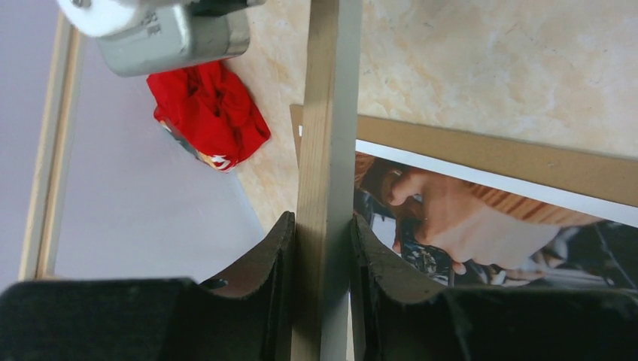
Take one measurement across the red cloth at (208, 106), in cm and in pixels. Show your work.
Actual size ≈ 12.9 cm
Endpoints: (181, 134), (238, 78)
Size in the image = sqrt((238 - 181)^2 + (134 - 78)^2) = 80 px
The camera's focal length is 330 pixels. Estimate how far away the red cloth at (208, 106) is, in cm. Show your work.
Depth = focal length * actual size / size in the image = 330 * 12.9 / 80 = 53.2 cm
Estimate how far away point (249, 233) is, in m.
0.703
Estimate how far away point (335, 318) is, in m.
0.118
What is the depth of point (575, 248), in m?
0.285
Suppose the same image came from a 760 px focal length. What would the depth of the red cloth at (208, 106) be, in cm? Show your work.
Depth = focal length * actual size / size in the image = 760 * 12.9 / 80 = 122.5 cm
